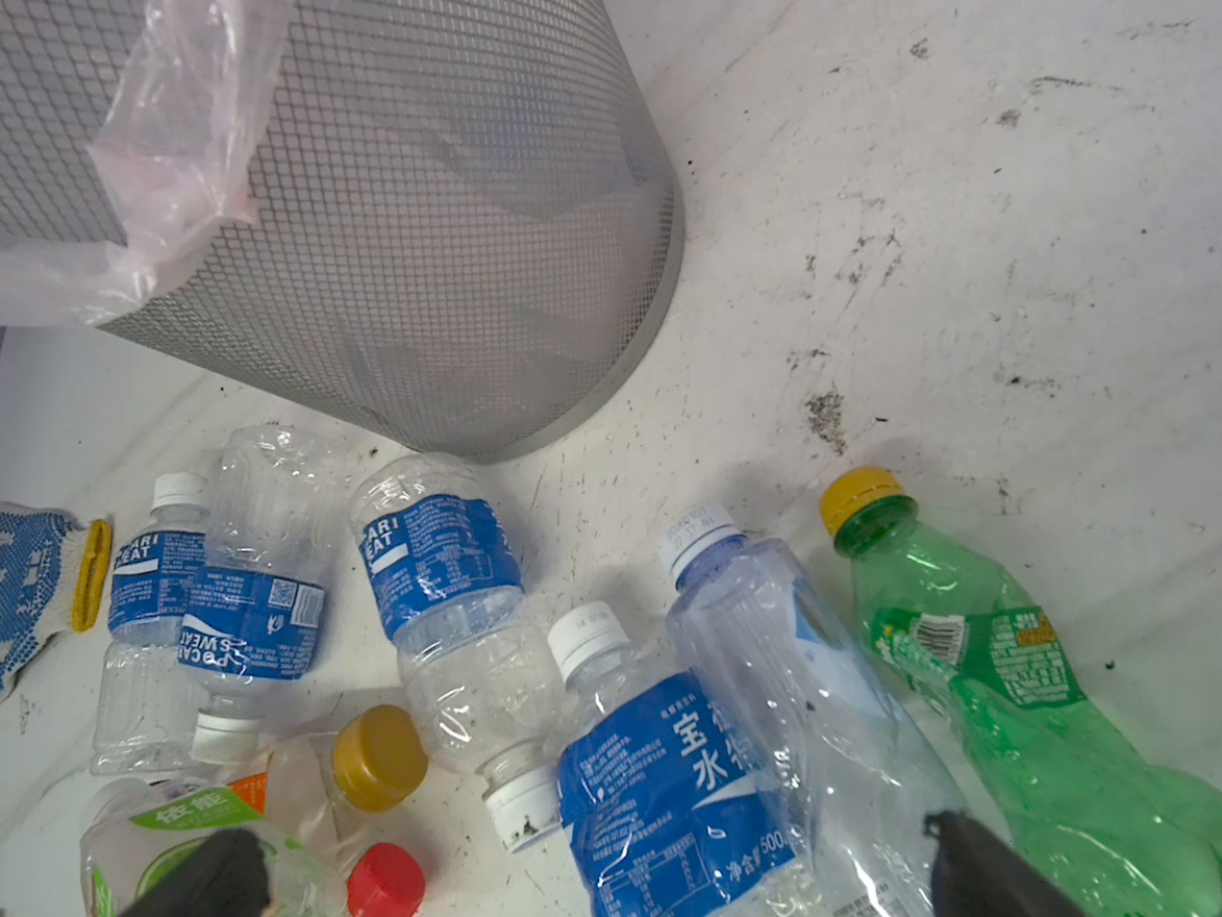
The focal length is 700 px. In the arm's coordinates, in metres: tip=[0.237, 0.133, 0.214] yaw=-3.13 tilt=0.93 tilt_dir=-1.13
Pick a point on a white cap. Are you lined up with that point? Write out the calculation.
White cap: at (706, 522)
Where the gripper would land if lowered vertically: (817, 786)
Gap right in the picture: about -0.033 m
Gap up in the picture: about 0.085 m
Picture right, in the arm's axes = (cos(yaw), sin(yaw)) = (cos(-3.13), sin(-3.13)) = (-1.000, -0.012)
Picture up, in the arm's axes = (-sin(yaw), cos(yaw)) = (0.012, -1.000)
Move = gap right * picture right + gap up * picture up = -0.033 * (-1.000, -0.012) + 0.085 * (0.012, -1.000) = (0.034, -0.085) m
New position = tip + move = (0.237, 0.133) + (0.034, -0.085) = (0.271, 0.048) m
Length of the move = sqrt(0.034^2 + (-0.085)^2) = 0.092 m
Lined up (within 0.02 m)? 0.092 >= 0.02, so no
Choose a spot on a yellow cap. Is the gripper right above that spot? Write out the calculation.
Yellow cap: at (380, 752)
Where the gripper would land if lowered vertically: (817, 786)
Gap right in the picture: about -0.186 m
Gap up in the picture: about 0.008 m
Picture right, in the arm's axes = (cos(yaw), sin(yaw)) = (cos(-3.13), sin(-3.13)) = (-1.000, -0.012)
Picture up, in the arm's axes = (-sin(yaw), cos(yaw)) = (0.012, -1.000)
Move = gap right * picture right + gap up * picture up = -0.186 * (-1.000, -0.012) + 0.008 * (0.012, -1.000) = (0.186, -0.006) m
New position = tip + move = (0.237, 0.133) + (0.186, -0.006) = (0.423, 0.127) m
Length of the move = sqrt(0.186^2 + (-0.006)^2) = 0.186 m
Lined up (within 0.02 m)? 0.186 >= 0.02, so no
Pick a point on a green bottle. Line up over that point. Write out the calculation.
Green bottle: at (1165, 857)
Where the gripper would land if lowered vertically: (817, 786)
Gap right in the picture: about 0.081 m
Gap up in the picture: about -0.012 m
Picture right, in the arm's axes = (cos(yaw), sin(yaw)) = (cos(-3.13), sin(-3.13)) = (-1.000, -0.012)
Picture up, in the arm's axes = (-sin(yaw), cos(yaw)) = (0.012, -1.000)
Move = gap right * picture right + gap up * picture up = 0.081 * (-1.000, -0.012) + (-0.012) * (0.012, -1.000) = (-0.081, 0.011) m
New position = tip + move = (0.237, 0.133) + (-0.081, 0.011) = (0.156, 0.144) m
Length of the move = sqrt((-0.081)^2 + 0.011^2) = 0.082 m
Already lined up (within 0.02 m)? 0.082 >= 0.02, so no
